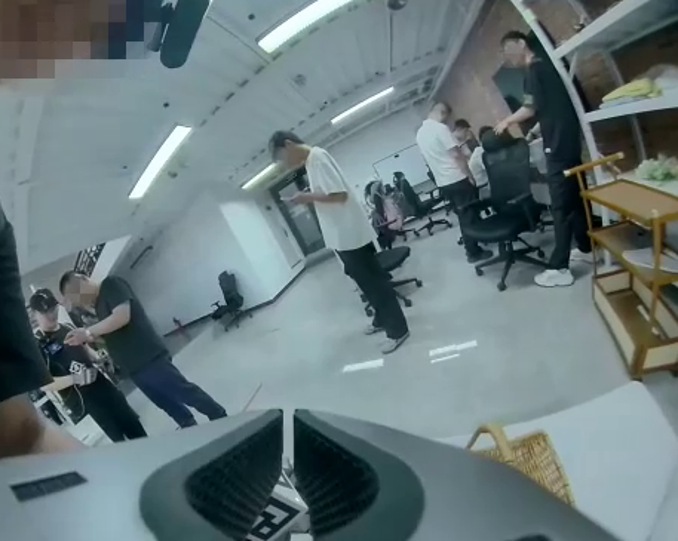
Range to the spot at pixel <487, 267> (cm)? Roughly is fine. 210 cm or so.
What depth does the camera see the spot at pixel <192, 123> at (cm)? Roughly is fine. Roughly 218 cm from the viewpoint.
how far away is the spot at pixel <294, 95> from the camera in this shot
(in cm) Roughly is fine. Roughly 296 cm.
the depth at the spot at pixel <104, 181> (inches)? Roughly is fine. It's roughly 70 in from the lens.
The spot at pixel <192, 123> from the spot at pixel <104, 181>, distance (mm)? Estimated: 1320 mm.
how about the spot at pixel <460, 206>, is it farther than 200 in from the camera no
